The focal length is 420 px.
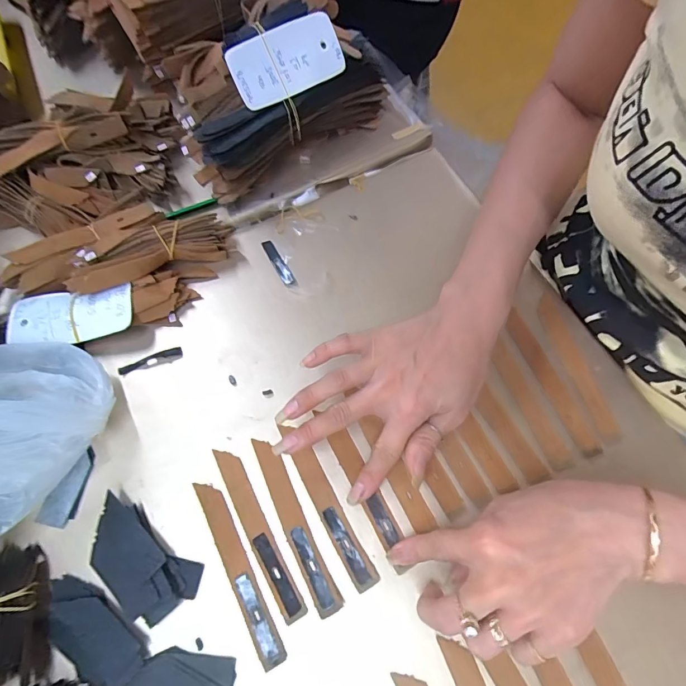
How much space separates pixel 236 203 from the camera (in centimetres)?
41.4

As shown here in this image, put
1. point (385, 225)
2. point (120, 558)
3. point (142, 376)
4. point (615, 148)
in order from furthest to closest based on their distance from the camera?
point (385, 225) > point (142, 376) > point (120, 558) > point (615, 148)

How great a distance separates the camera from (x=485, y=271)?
0.307 metres

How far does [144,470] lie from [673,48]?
15.56 inches

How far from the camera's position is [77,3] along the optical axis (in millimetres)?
465

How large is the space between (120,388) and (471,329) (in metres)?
0.282

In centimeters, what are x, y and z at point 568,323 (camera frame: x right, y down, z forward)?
(19.1, -1.7, 35.8)

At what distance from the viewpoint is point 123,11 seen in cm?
42.3

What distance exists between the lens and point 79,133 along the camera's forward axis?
394mm

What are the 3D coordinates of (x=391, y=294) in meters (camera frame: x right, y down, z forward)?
(0.043, -0.043, 0.382)

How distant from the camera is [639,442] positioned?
12.30 inches

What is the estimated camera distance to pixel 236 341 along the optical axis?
0.366 metres

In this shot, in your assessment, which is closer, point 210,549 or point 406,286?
point 210,549

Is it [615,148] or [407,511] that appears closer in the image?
[615,148]

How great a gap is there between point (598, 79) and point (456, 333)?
212 millimetres

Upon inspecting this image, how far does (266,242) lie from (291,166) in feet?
0.305

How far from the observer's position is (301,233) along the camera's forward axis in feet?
1.341

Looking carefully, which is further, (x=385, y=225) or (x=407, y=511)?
(x=385, y=225)

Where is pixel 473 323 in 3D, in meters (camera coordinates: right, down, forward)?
(0.092, -0.014, 0.299)

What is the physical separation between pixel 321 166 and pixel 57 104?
0.289 m

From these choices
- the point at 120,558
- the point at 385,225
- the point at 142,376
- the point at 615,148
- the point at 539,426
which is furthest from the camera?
the point at 385,225

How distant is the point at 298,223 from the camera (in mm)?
413

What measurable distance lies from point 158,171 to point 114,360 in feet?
0.627
